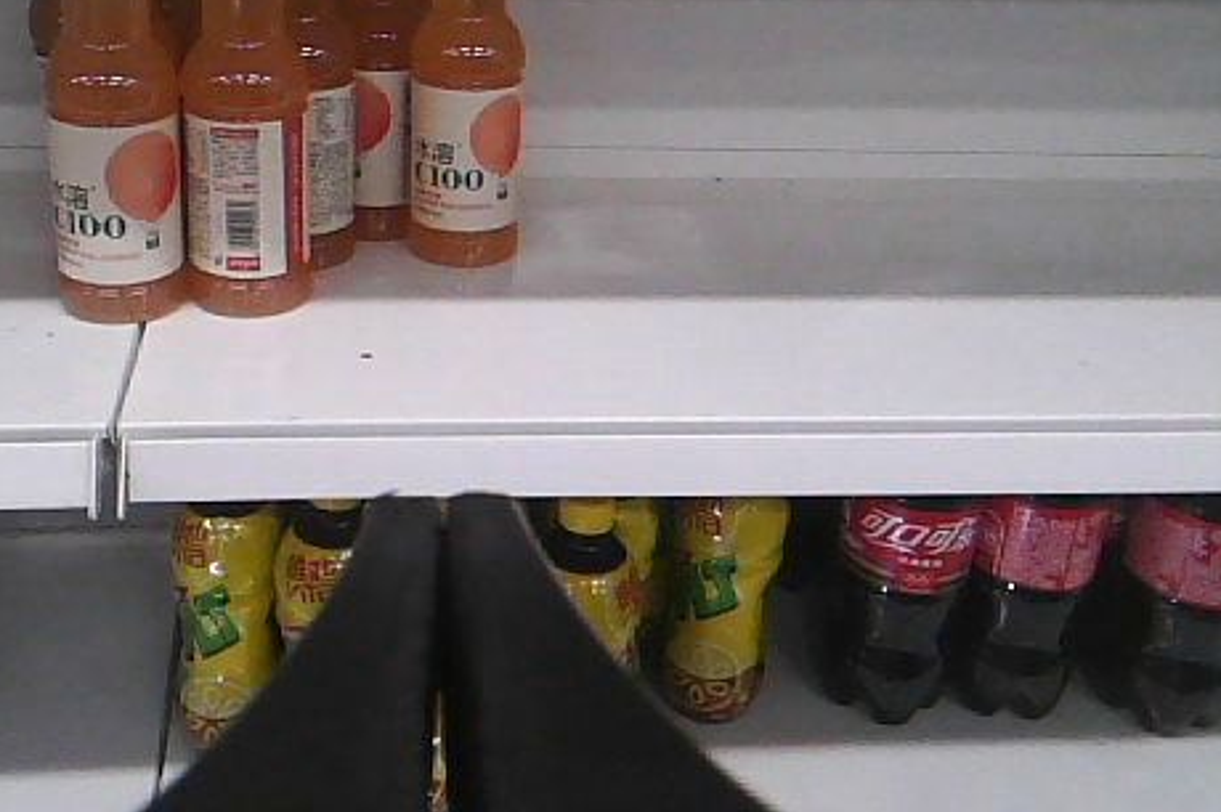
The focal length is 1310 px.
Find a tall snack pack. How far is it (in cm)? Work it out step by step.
Location: (725, 542)
Edges: (669, 604), (762, 611)
Span in the image = √((762 - 669)² + (611 - 604)²) = 93 px
Real span ≈ 5.6 cm
Distance = focal length · real span / span in the image = 1310 · 5.6 / 93 = 78.9 cm
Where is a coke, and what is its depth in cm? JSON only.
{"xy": [903, 563], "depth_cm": 78.7}
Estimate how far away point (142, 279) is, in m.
0.66
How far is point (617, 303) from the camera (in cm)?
70.8
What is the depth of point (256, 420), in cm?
58.0
